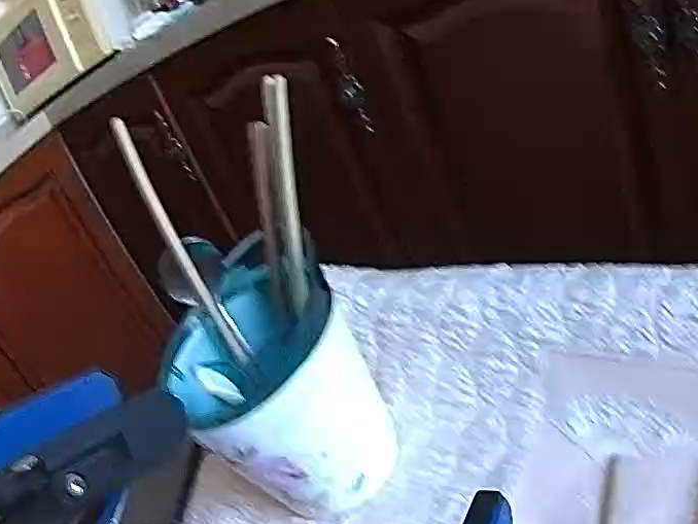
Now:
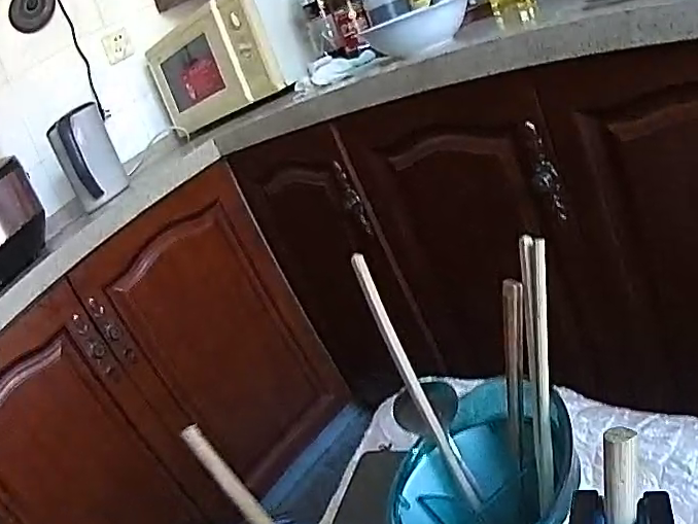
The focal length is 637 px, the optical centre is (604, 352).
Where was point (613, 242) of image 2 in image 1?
[421, 149]
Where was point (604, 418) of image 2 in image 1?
[385, 281]
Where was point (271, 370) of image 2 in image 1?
[116, 340]
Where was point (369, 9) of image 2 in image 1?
out of view
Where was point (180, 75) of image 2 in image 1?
[15, 57]
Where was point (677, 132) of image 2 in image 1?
[473, 26]
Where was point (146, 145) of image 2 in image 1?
out of view
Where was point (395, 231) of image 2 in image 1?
[215, 170]
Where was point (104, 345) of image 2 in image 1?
out of view
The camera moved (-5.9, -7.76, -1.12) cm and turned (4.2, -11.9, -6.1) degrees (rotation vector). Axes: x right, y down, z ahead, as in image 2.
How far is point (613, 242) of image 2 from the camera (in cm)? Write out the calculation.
In image 1: (421, 149)
Lens distortion: too large to triangulate
Estimated depth ≈ 85.9 cm
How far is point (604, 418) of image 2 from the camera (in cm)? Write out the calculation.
In image 1: (385, 281)
Lens distortion: too large to triangulate
Estimated depth ≈ 46.2 cm
